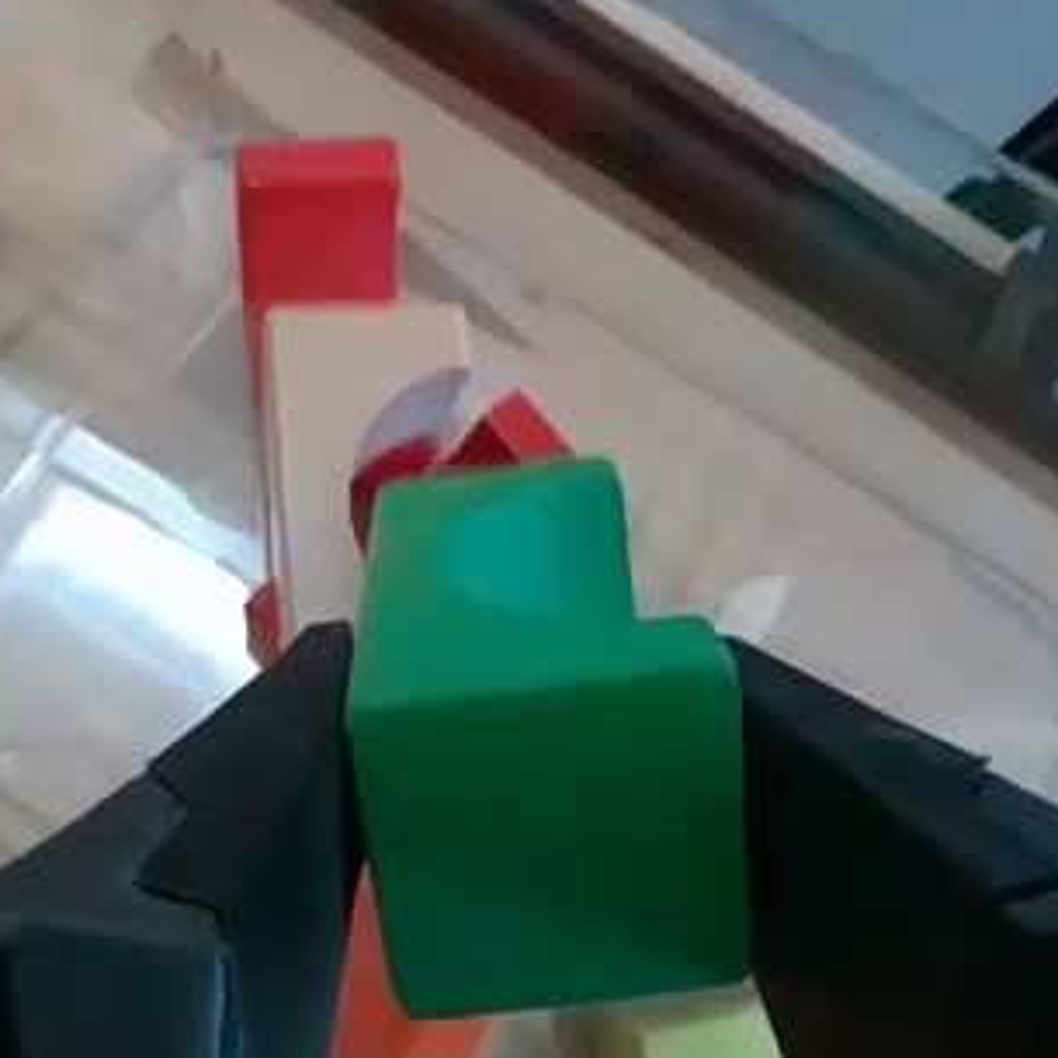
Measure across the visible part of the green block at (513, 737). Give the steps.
Actual size ≈ 3.2 cm
Opposite edges: (352, 745), (740, 727)
Size in pixels = √((740 − 352)² + (745 − 727)²) = 388 px
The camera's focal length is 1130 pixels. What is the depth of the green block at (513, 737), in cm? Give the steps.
Distance from the camera = focal length × actual size ÷ size in pixels = 1130 × 3.2 ÷ 388 = 9.3 cm
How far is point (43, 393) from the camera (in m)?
0.218
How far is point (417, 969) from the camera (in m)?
0.094
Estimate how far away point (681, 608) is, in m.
0.224
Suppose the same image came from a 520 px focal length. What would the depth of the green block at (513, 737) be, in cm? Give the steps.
Distance from the camera = focal length × actual size ÷ size in pixels = 520 × 3.2 ÷ 388 = 4.3 cm
